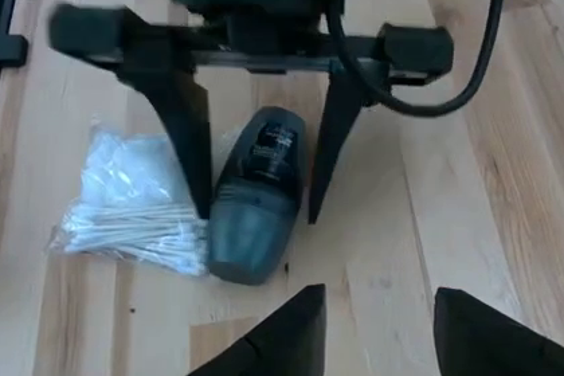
**Question:** How far is the dark grey stick-shaped toiletry at x=253, y=203 from where the fingertips are?
**Answer:** It measures 0.124 meters.

